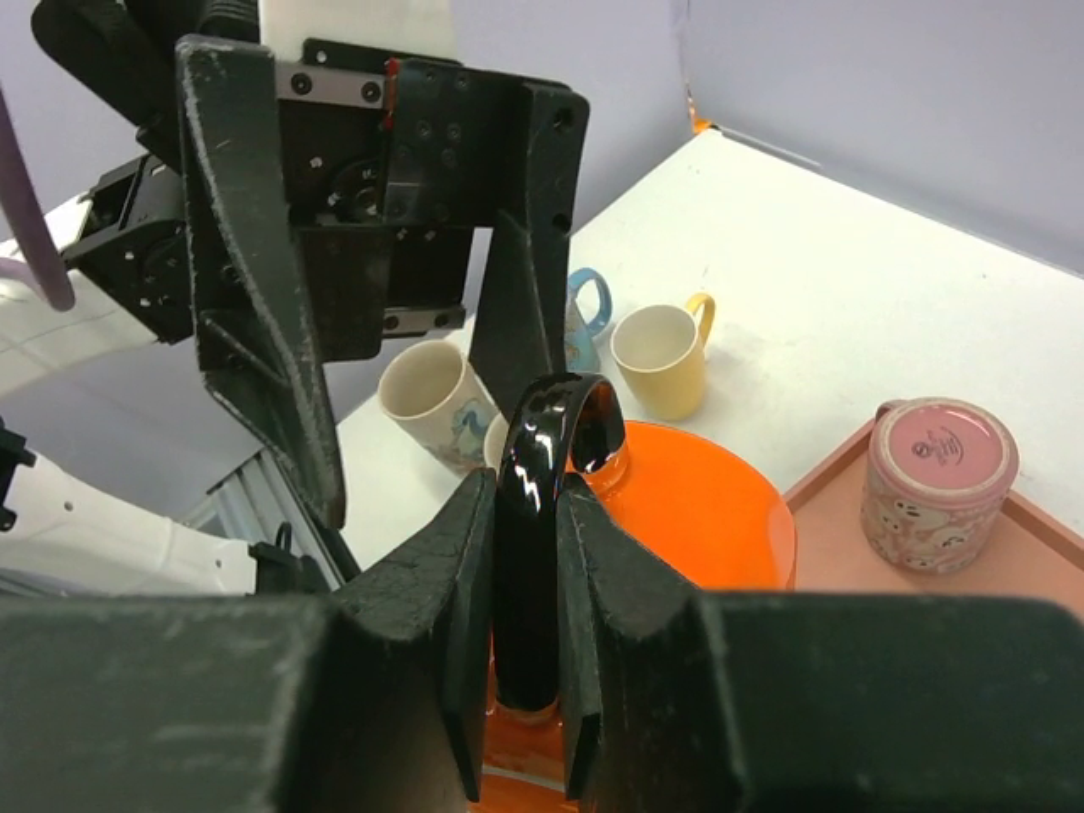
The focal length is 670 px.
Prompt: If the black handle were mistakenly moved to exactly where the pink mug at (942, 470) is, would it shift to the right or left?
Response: right

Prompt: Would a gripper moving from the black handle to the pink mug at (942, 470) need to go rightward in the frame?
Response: yes

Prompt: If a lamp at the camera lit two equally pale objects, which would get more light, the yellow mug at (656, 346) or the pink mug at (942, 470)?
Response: the pink mug

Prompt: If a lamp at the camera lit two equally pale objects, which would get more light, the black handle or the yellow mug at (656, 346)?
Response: the black handle

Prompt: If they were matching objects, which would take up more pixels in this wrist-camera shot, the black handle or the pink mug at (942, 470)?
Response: the black handle

